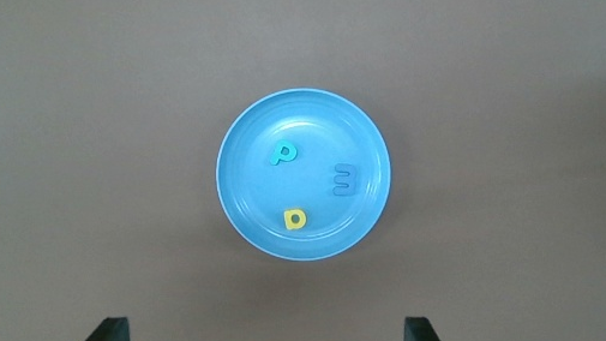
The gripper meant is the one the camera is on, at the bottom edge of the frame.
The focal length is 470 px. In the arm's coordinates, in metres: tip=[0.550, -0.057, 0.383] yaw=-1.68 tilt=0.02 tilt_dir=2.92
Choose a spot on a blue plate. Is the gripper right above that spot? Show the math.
Blue plate: pixel (303, 161)
Spot straight below the gripper: (290, 168)
Gap right in the picture ≈ 0.014 m
Gap up in the picture ≈ 0.008 m
Picture right, in the arm's axes = (cos(yaw), sin(yaw)) = (cos(-1.68), sin(-1.68)) = (-0.109, -0.994)
Picture up, in the arm's axes = (-sin(yaw), cos(yaw)) = (0.994, -0.109)
Move = gap right * picture right + gap up * picture up = 0.014 * (-0.109, -0.994) + 0.008 * (0.994, -0.109) = (0.006, -0.015) m
Target = tip + move = (0.550, -0.057) + (0.006, -0.015) = (0.556, -0.072) m
Length of the move = sqrt(0.006^2 + (-0.015)^2) = 0.016 m
Lined up (within 0.02 m)? 0.016 < 0.02, so yes
